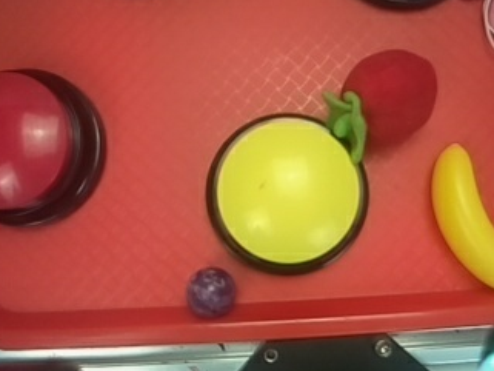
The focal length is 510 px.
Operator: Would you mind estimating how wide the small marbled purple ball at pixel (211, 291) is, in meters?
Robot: The small marbled purple ball at pixel (211, 291) has a width of 0.026 m.
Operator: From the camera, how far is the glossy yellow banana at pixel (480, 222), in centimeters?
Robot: Looking through the camera, the glossy yellow banana at pixel (480, 222) is about 26.1 cm away.
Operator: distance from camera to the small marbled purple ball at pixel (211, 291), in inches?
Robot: The distance from the camera to the small marbled purple ball at pixel (211, 291) is 10.3 in.
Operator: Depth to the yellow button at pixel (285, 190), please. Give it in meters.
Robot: Measured from the camera, the yellow button at pixel (285, 190) is 0.250 m away.
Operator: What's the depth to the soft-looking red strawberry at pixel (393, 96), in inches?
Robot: The soft-looking red strawberry at pixel (393, 96) is at a depth of 9.7 in.
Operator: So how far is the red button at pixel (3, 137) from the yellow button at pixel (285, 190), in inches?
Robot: From the red button at pixel (3, 137) to the yellow button at pixel (285, 190) it is 5.5 in.
